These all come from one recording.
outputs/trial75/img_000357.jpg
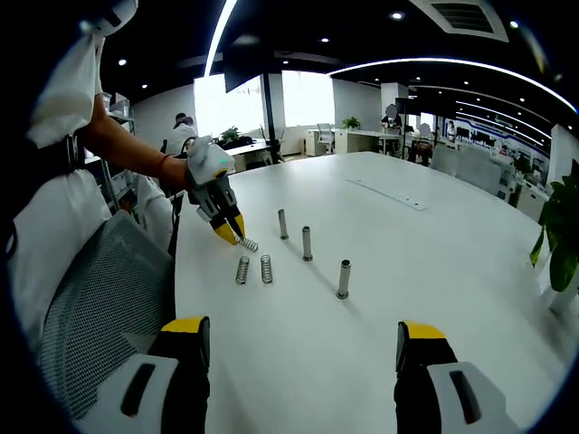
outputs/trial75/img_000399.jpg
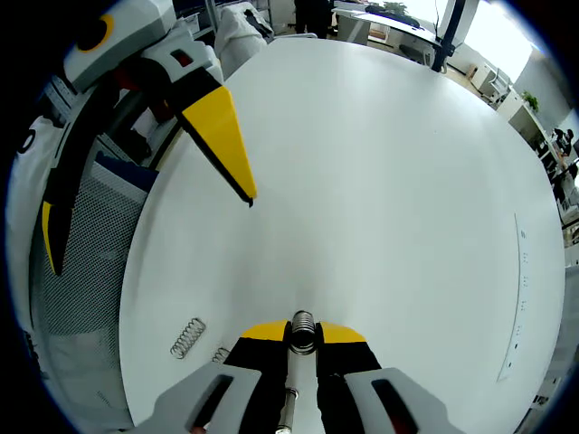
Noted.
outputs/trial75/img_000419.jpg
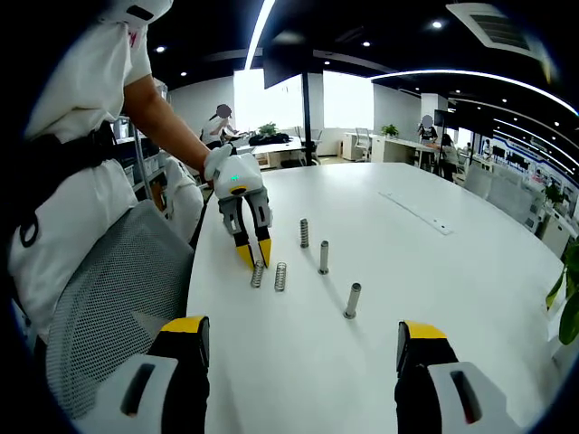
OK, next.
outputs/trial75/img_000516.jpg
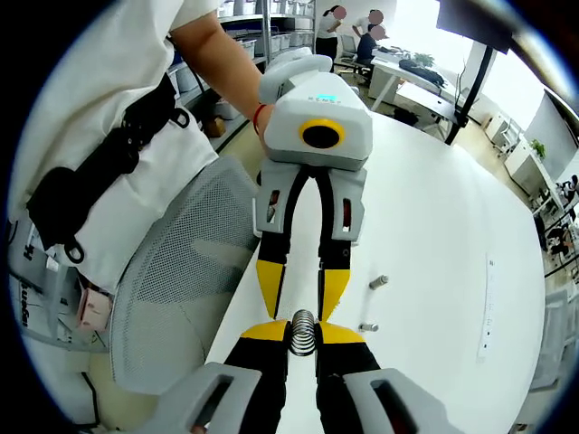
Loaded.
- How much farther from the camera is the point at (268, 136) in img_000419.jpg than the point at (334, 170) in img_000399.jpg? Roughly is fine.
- 211 centimetres
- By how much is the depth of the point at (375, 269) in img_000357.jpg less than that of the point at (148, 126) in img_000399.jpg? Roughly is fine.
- 68 centimetres
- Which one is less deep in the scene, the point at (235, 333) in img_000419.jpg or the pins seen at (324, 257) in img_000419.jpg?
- the point at (235, 333) in img_000419.jpg
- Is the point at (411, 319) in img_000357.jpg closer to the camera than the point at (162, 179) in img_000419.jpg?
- yes
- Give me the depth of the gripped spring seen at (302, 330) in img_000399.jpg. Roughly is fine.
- 10 centimetres
